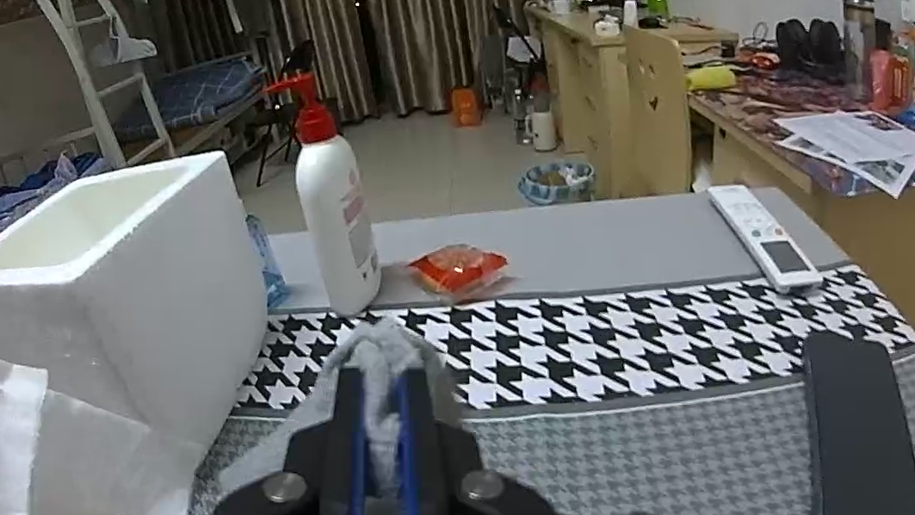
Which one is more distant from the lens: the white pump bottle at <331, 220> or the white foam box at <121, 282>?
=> The white pump bottle.
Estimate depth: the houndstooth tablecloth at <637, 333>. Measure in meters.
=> 0.351 meters.
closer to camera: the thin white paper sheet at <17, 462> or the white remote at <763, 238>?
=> The thin white paper sheet.
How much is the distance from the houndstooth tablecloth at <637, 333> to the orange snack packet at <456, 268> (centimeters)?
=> 15.8 centimeters.
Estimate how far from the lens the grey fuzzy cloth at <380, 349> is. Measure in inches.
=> 5.1 inches.
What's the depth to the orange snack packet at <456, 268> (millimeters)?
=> 437 millimeters.
